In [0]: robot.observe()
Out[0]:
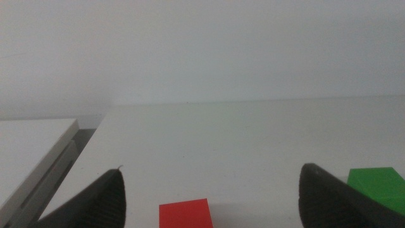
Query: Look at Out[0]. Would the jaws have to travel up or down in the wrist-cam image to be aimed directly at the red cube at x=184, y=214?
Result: down
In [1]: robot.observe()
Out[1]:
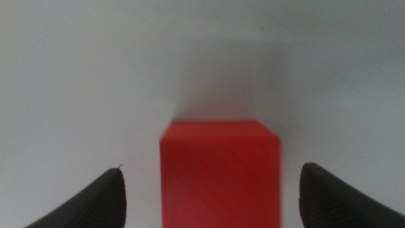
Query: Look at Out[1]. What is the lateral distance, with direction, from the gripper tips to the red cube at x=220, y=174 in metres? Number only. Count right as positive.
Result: 0.002
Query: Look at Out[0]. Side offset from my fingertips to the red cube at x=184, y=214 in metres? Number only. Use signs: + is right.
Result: -0.022
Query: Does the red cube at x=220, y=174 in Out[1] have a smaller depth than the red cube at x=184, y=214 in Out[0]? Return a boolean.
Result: True
